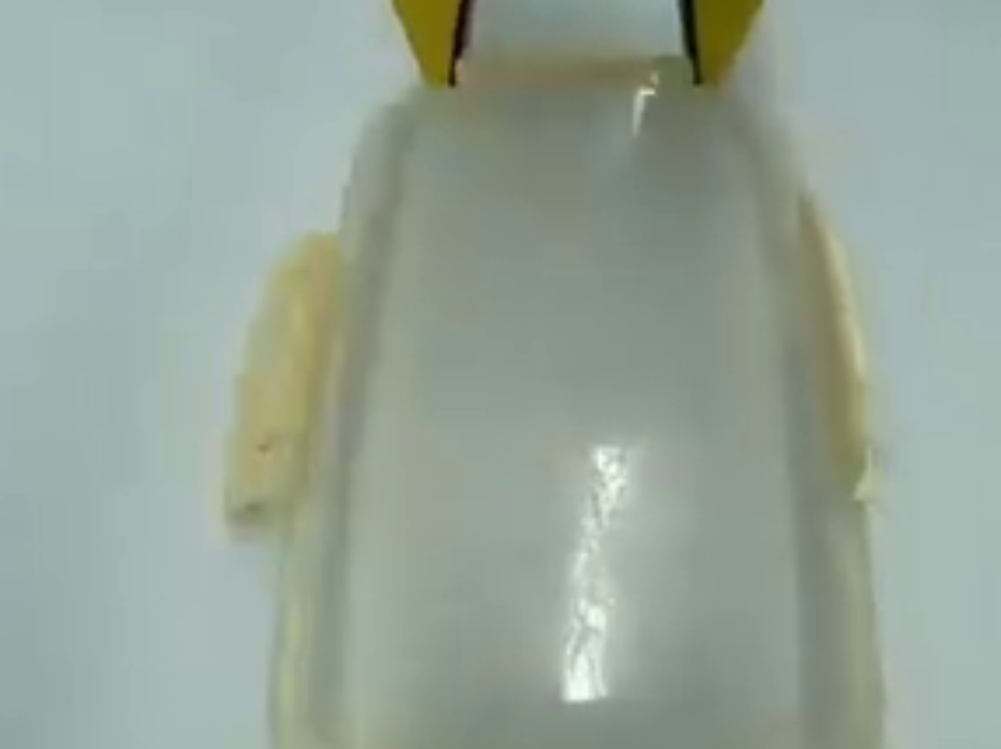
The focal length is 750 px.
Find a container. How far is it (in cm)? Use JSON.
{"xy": [579, 607], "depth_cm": 13.6}
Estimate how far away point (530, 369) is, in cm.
15.2
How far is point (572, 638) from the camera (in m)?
0.134
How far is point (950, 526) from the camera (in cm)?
14.4
